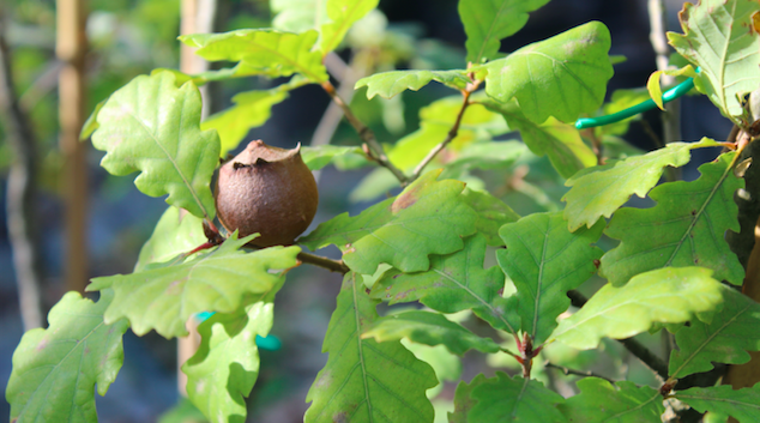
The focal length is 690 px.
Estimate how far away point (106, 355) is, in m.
0.189
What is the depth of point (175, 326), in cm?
15.2
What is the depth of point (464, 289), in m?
0.184
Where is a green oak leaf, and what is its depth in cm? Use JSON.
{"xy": [193, 286], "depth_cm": 15.9}
